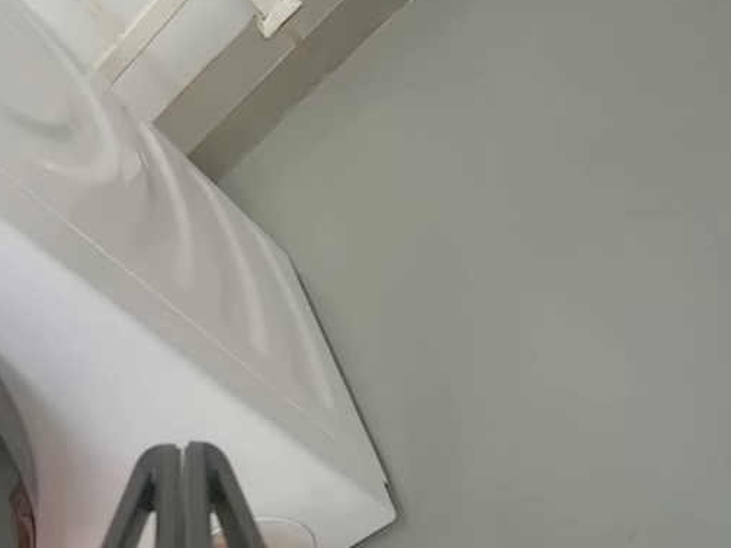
Depth of pixel (38,388) from the viewer, in mm? Just the number.
=> 408
Any idea how far pixel (323,188) is from pixel (324,53), in mm? Just the number.
=> 276
Kindly provide the distance between pixel (295,28) and pixel (724,198). Report lengths in mm. Just the number.
=> 714
